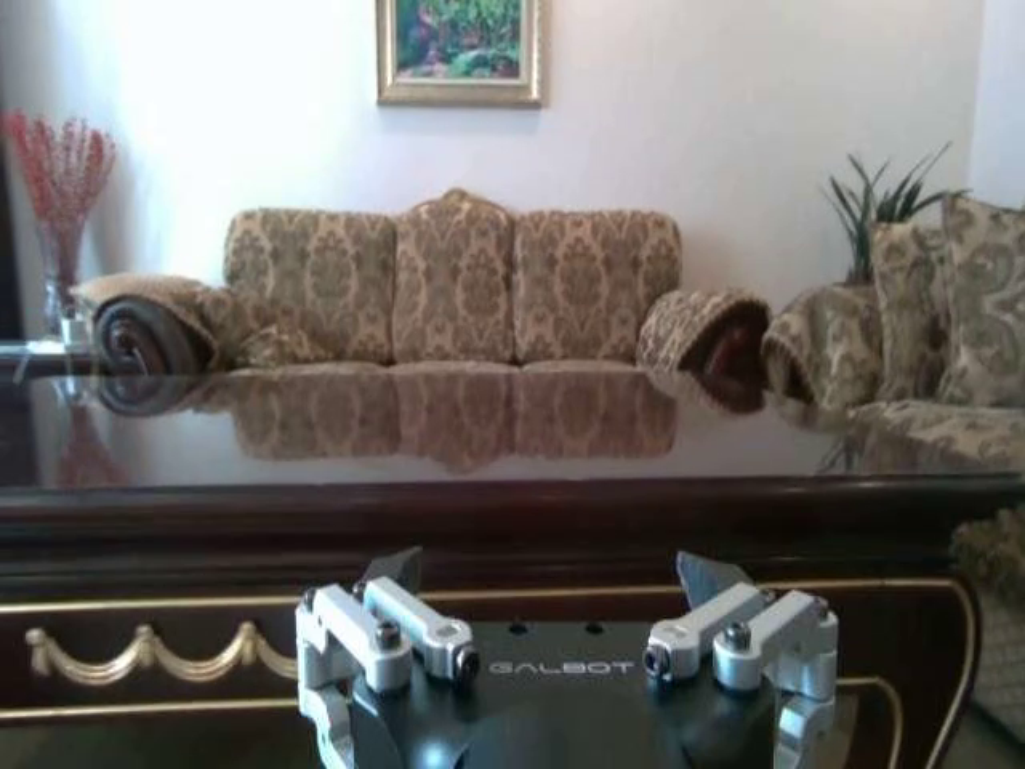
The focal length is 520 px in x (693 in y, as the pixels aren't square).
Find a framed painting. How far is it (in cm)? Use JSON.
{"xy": [446, 52], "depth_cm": 254.9}
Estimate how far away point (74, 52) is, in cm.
250.8
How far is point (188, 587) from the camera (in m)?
0.582
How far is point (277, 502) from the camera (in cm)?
55.1
